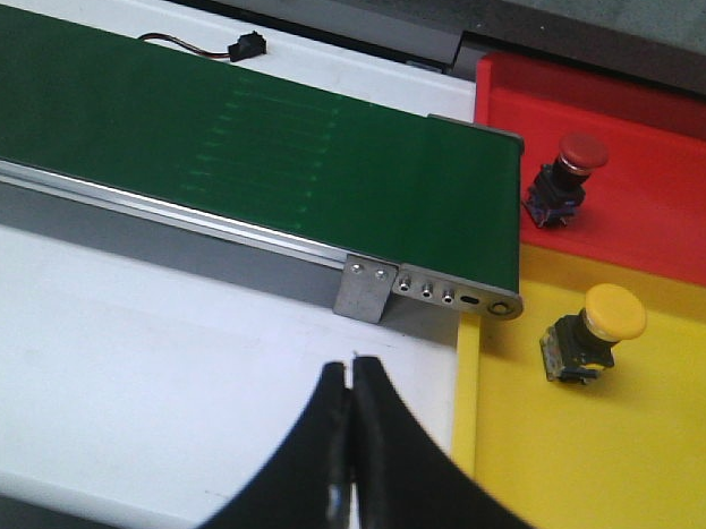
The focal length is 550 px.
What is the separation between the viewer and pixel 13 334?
1.163 feet

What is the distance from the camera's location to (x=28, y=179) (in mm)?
354

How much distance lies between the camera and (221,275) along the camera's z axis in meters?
0.405

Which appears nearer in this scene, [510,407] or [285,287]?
[510,407]

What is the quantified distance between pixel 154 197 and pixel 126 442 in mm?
146

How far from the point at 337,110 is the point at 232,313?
0.171 metres

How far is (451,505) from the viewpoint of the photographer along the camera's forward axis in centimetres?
6.7

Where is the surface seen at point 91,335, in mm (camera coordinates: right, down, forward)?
(-169, 46, 363)

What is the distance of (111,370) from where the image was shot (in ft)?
1.152

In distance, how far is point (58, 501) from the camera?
0.307 metres

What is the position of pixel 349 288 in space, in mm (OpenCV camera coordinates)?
(-2, 16, 368)

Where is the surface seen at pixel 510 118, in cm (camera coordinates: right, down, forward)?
(15.9, -14.8, 56.0)

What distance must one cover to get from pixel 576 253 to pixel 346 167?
18.5 centimetres

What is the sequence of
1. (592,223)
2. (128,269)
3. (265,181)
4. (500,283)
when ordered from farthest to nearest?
(592,223) → (128,269) → (265,181) → (500,283)

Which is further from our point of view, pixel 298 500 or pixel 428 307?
pixel 428 307

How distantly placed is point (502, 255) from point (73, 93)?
31.4 centimetres

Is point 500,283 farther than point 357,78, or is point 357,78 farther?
point 357,78

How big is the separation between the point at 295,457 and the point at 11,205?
418 mm

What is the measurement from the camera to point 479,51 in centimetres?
56.2

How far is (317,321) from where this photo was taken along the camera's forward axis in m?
0.395

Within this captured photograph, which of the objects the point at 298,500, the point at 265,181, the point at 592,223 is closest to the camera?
the point at 298,500

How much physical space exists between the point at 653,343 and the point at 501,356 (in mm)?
121

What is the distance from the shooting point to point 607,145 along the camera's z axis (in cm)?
55.3
